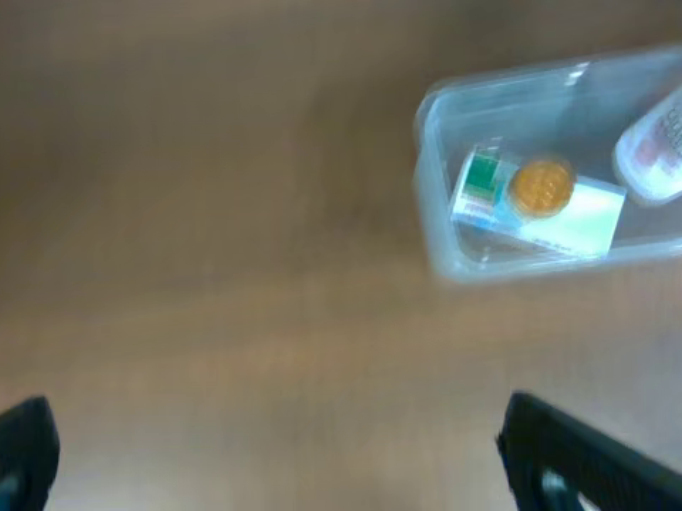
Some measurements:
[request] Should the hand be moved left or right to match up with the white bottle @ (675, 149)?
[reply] Right, I think.
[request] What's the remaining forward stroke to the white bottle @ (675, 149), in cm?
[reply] About 25.3 cm.
